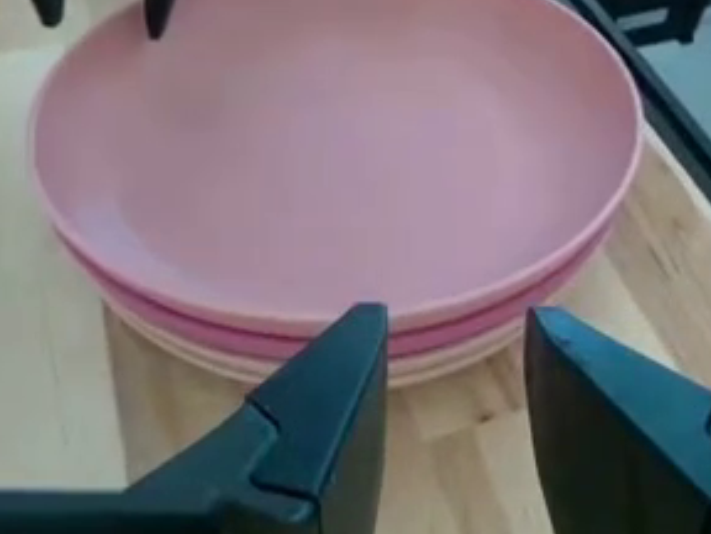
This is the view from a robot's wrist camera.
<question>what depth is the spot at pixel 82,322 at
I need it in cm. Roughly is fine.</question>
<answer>27 cm or so.</answer>
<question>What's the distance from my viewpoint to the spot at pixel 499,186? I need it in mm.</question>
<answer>About 277 mm from the camera.</answer>
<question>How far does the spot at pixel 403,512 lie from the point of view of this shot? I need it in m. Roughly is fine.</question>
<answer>That's 0.23 m.</answer>
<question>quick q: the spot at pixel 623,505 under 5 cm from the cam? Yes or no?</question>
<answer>no</answer>
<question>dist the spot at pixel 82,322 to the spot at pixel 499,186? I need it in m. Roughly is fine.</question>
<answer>It's about 0.15 m.</answer>
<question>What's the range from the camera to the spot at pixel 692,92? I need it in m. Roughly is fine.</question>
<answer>Maybe 1.41 m.</answer>
